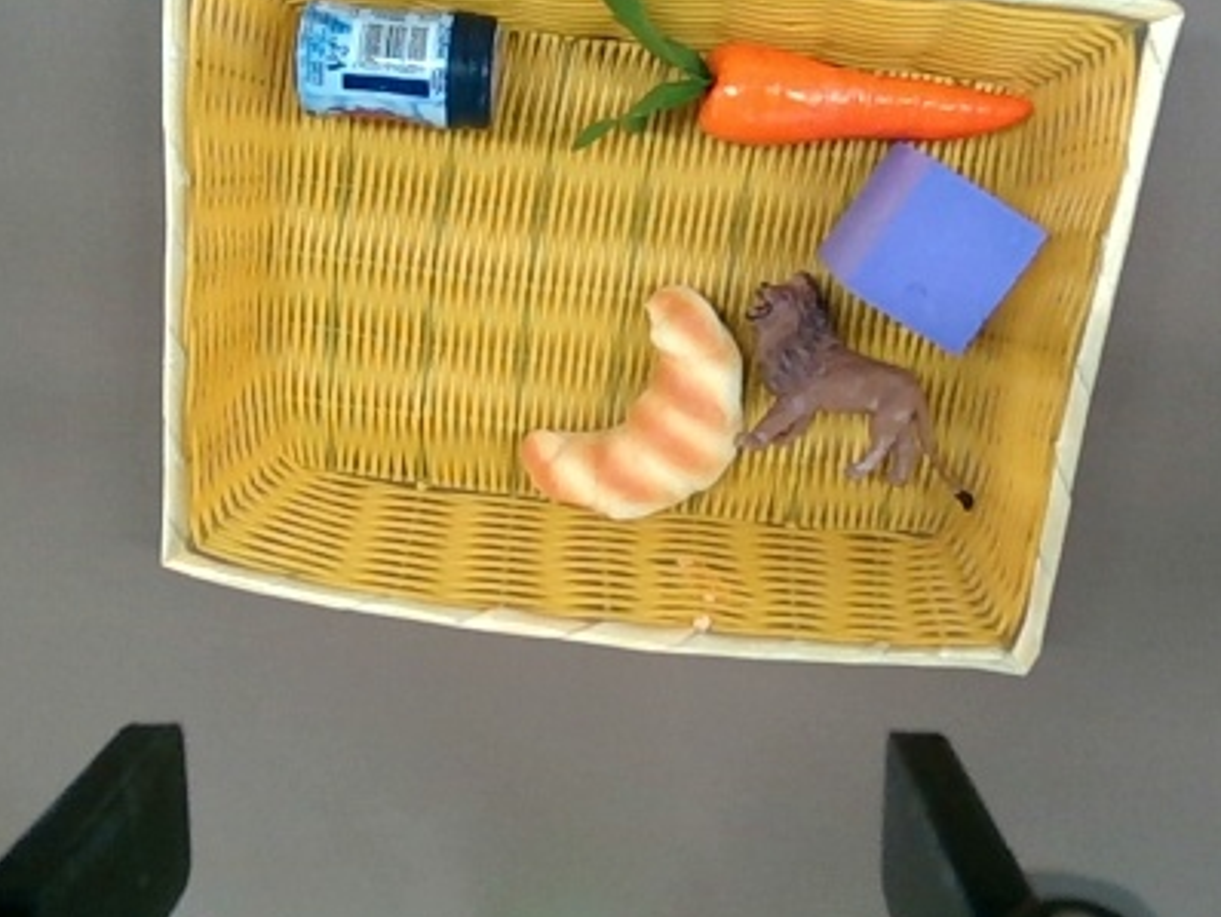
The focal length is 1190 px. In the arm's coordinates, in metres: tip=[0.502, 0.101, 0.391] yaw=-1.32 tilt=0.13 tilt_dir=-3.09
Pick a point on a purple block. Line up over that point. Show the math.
Purple block: pixel (931, 246)
Where the gripper would land: (615, 254)
Gap right in the picture ≈ 0.127 m
Gap up in the picture ≈ 0.014 m
Picture right, in the arm's axes = (cos(yaw), sin(yaw)) = (cos(-1.32), sin(-1.32)) = (0.248, -0.969)
Picture up, in the arm's axes = (-sin(yaw), cos(yaw)) = (0.969, 0.248)
Move = gap right × picture right + gap up × picture up = 0.127 × (0.248, -0.969) + 0.014 × (0.969, 0.248) = (0.045, -0.120) m
New position = tip + move = (0.502, 0.101) + (0.045, -0.120) = (0.547, -0.019) m
Length of the move = √(0.045² + (-0.120)²) = 0.128 m
Lined up to begin with (within 0.02 m)? 0.128 ≥ 0.02, so no
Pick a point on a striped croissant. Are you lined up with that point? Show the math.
Striped croissant: pixel (645, 415)
Where the gripper would land: (615, 254)
Gap right in the picture ≈ 0.014 m
Gap up in the picture ≈ -0.068 m
Picture right, in the arm's axes = (cos(yaw), sin(yaw)) = (cos(-1.32), sin(-1.32)) = (0.248, -0.969)
Picture up, in the arm's axes = (-sin(yaw), cos(yaw)) = (0.969, 0.248)
Move = gap right × picture right + gap up × picture up = 0.014 × (0.248, -0.969) + (-0.068) × (0.969, 0.248) = (-0.062, -0.030) m
New position = tip + move = (0.502, 0.101) + (-0.062, -0.030) = (0.440, 0.071) m
Length of the move = √((-0.062)² + (-0.030)²) = 0.069 m
Lined up (within 0.02 m)? 0.069 ≥ 0.02, so no
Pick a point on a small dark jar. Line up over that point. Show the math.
Small dark jar: pixel (394, 59)
Where the gripper would land: (615, 254)
Gap right in the picture ≈ -0.085 m
Gap up in the picture ≈ 0.089 m
Picture right, in the arm's axes = (cos(yaw), sin(yaw)) = (cos(-1.32), sin(-1.32)) = (0.248, -0.969)
Picture up, in the arm's axes = (-sin(yaw), cos(yaw)) = (0.969, 0.248)
Move = gap right × picture right + gap up × picture up = -0.085 × (0.248, -0.969) + 0.089 × (0.969, 0.248) = (0.065, 0.104) m
New position = tip + move = (0.502, 0.101) + (0.065, 0.104) = (0.567, 0.205) m
Length of the move = √(0.065² + 0.104²) = 0.123 m
Lined up to begin with (within 0.02 m)? 0.123 ≥ 0.02, so no
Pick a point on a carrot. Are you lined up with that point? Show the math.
Carrot: pixel (851, 96)
Where the gripper would land: (615, 254)
Gap right in the picture ≈ 0.099 m
Gap up in the picture ≈ 0.072 m
Picture right, in the arm's axes = (cos(yaw), sin(yaw)) = (cos(-1.32), sin(-1.32)) = (0.248, -0.969)
Picture up, in the arm's axes = (-sin(yaw), cos(yaw)) = (0.969, 0.248)
Move = gap right × picture right + gap up × picture up = 0.099 × (0.248, -0.969) + 0.072 × (0.969, 0.248) = (0.094, -0.078) m
New position = tip + move = (0.502, 0.101) + (0.094, -0.078) = (0.596, 0.023) m
Length of the move = √(0.094² + (-0.078)²) = 0.122 m
Lined up (within 0.02 m)? 0.122 ≥ 0.02, so no
